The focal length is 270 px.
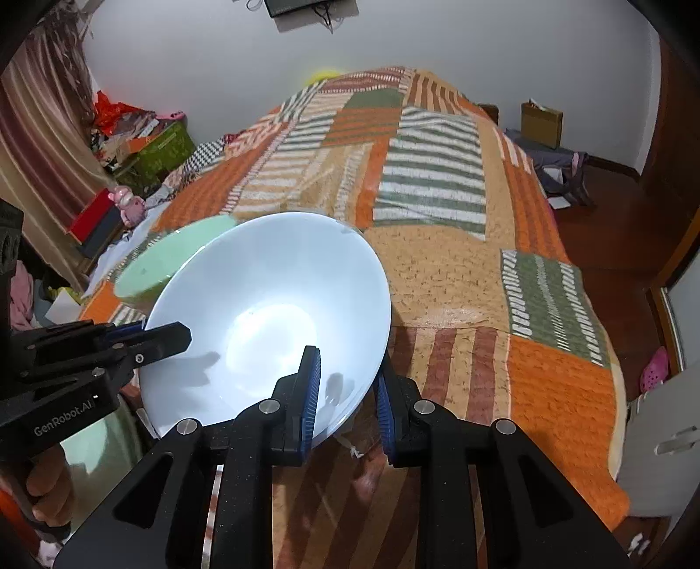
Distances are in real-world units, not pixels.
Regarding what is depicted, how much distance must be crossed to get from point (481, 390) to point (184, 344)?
0.546ft

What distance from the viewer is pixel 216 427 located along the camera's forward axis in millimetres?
69

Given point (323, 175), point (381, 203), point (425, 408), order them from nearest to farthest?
point (425, 408)
point (381, 203)
point (323, 175)

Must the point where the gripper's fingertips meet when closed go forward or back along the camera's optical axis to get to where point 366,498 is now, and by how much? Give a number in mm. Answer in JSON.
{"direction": "back", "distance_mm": 28}

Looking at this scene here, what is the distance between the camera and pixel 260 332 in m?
0.174

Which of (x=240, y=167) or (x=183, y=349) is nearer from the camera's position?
(x=183, y=349)

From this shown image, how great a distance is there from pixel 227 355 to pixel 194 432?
0.111 metres

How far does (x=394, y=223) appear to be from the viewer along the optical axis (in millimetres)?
262

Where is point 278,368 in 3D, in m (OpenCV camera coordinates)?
(-0.038, 0.047, 0.157)

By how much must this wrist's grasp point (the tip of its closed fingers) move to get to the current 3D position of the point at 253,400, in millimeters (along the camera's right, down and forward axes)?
(-54, 29, 17)

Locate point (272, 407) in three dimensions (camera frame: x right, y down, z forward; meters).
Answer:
(-0.021, 0.036, 0.075)

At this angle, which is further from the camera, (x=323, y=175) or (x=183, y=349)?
(x=323, y=175)

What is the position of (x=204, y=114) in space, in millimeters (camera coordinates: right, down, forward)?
(-893, -1142, 1306)

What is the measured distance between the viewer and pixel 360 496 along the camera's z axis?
0.103 metres

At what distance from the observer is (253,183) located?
0.352 meters

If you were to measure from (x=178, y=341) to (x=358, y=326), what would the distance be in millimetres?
106

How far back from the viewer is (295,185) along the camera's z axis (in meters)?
0.327

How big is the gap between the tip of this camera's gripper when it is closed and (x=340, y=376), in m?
0.009

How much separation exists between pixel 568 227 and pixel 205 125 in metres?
2.138

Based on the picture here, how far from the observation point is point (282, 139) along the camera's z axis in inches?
16.14

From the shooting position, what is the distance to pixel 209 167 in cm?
54.5

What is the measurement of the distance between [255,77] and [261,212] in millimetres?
1405

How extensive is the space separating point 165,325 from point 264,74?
1.583 meters

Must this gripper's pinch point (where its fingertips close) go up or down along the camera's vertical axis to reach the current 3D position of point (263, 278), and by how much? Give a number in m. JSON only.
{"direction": "up", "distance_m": 0.045}

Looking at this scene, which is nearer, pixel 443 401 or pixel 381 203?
pixel 443 401

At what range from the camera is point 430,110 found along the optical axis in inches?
14.14

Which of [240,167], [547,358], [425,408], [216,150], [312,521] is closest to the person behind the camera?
[425,408]
